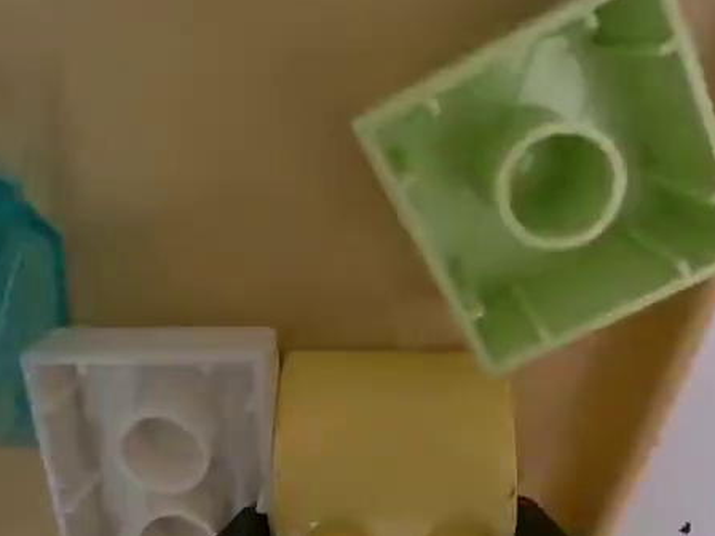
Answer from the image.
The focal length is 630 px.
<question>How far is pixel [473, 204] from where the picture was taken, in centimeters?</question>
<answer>7.1 centimeters</answer>
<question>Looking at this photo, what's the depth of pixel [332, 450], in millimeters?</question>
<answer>77 millimeters</answer>
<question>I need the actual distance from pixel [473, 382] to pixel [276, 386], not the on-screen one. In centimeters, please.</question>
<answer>2.7 centimeters</answer>
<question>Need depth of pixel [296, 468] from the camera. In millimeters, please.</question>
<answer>76 millimeters</answer>
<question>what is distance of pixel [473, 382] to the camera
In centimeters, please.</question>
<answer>8.1 centimeters</answer>
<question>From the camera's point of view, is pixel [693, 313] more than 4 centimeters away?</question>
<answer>yes</answer>
